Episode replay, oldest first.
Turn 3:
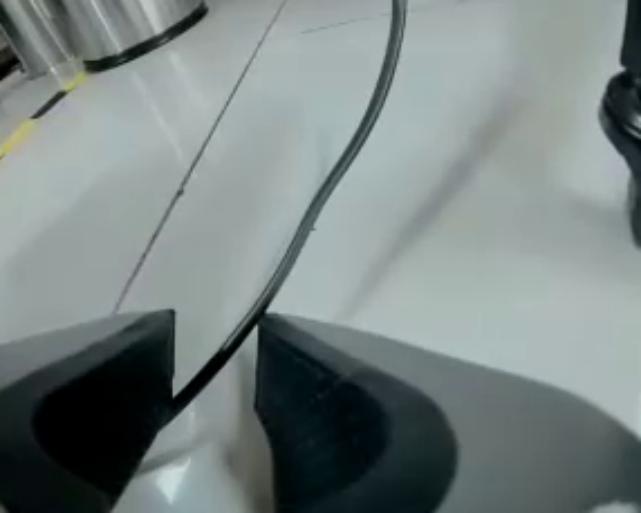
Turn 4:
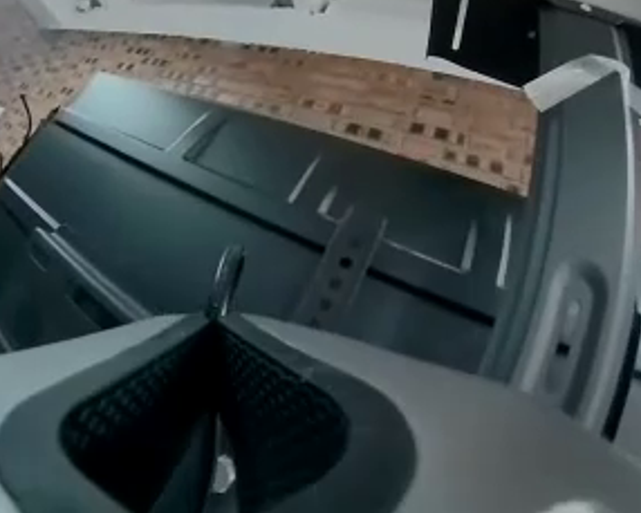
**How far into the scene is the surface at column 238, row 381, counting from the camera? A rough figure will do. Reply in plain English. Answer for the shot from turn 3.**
The estimated depth of the surface at column 238, row 381 from the camera is 126 millimeters.

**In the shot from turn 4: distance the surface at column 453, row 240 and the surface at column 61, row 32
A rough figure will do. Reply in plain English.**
The segment joining the surface at column 453, row 240 and the surface at column 61, row 32 has a length of 2742 millimeters.

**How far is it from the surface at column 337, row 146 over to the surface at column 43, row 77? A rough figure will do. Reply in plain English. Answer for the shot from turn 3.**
Straight-line distance, the surface at column 337, row 146 to the surface at column 43, row 77: 731 millimeters.

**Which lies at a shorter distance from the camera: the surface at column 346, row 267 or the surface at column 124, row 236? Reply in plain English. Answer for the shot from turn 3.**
Comparing the surface at column 346, row 267 with the surface at column 124, row 236, the nearer to the camera is the surface at column 346, row 267.

